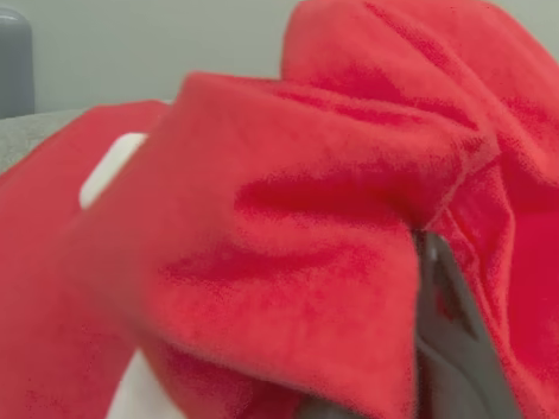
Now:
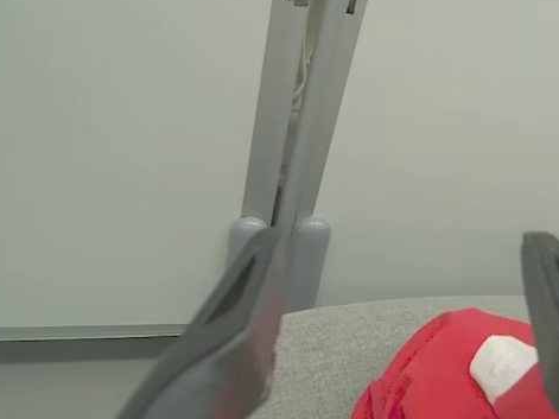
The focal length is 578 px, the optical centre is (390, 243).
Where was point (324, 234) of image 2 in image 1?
[21, 33]
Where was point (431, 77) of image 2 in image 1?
out of view
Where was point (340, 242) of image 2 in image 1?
[46, 44]
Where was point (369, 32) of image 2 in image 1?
out of view
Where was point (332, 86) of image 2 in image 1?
out of view
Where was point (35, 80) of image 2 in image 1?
out of view
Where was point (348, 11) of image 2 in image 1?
out of view
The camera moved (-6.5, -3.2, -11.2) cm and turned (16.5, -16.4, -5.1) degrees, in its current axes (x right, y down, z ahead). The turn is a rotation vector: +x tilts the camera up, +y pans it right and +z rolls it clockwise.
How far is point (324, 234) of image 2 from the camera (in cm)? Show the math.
Match in image 1: (21, 33)
Lens distortion: too large to triangulate
Depth by eye ≈ 66.1 cm
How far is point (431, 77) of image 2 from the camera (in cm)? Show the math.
Match in image 1: out of view, so can't triangulate
Depth by eye ≈ 59.1 cm
